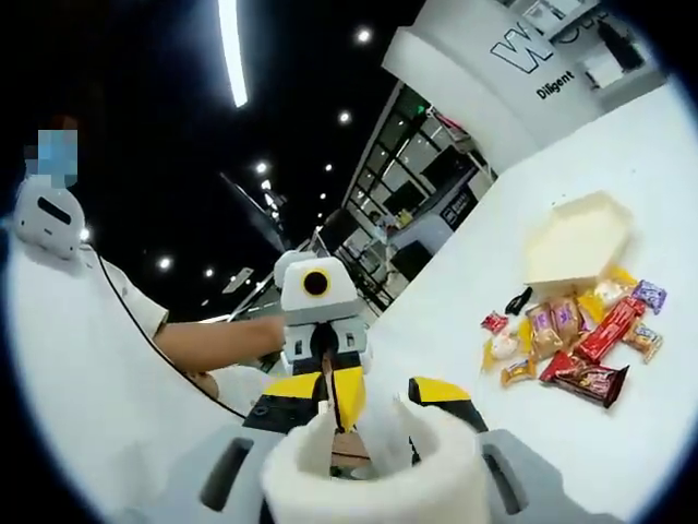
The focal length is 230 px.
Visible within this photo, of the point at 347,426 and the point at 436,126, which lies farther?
the point at 436,126

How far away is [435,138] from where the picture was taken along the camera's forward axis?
3.118 m

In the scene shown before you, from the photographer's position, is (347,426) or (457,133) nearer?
(347,426)

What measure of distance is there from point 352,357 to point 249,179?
3.793m

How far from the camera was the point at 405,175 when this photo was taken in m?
4.235

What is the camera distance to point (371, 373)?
1.523ft

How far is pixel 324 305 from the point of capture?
217mm

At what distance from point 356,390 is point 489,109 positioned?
267.5 cm

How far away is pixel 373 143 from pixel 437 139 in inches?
57.80

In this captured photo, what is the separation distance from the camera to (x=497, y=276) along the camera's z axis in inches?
15.02

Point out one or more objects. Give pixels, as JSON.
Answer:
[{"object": "open cream hexagonal container", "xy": [577, 241]}, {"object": "white table", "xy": [654, 164]}, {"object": "white garment", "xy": [75, 371]}]

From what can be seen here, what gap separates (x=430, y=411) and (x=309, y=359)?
123 mm

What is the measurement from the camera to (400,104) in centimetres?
302.6

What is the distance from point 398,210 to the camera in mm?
2952

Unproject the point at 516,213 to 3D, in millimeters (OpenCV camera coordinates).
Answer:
(417, -161, 509)

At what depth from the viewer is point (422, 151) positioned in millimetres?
3497

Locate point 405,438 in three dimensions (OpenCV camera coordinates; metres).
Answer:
(0.056, 0.214, 0.239)

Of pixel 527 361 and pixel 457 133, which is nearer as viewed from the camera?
pixel 527 361
